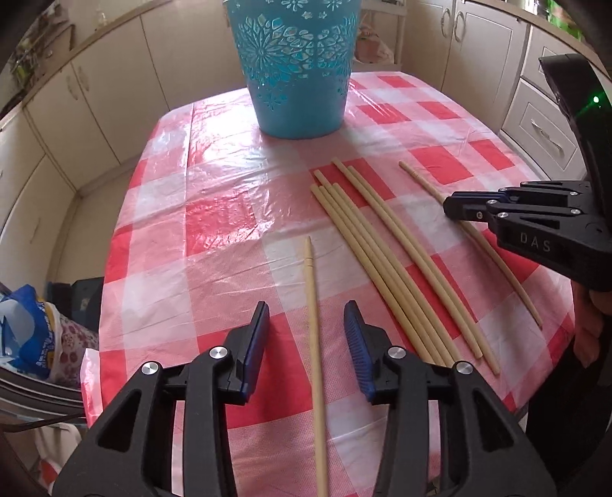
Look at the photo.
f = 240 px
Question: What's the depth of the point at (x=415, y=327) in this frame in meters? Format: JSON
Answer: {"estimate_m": 0.12}

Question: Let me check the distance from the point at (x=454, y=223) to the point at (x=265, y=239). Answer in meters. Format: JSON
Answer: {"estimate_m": 0.15}

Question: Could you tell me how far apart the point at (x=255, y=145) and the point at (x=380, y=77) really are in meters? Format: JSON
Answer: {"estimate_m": 0.31}

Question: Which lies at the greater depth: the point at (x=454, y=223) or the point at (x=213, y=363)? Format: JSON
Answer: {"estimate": "point at (x=454, y=223)"}

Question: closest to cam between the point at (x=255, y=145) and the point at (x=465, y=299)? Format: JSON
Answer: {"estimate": "point at (x=465, y=299)"}

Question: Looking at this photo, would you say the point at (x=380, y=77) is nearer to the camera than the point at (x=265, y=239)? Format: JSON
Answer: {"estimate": false}

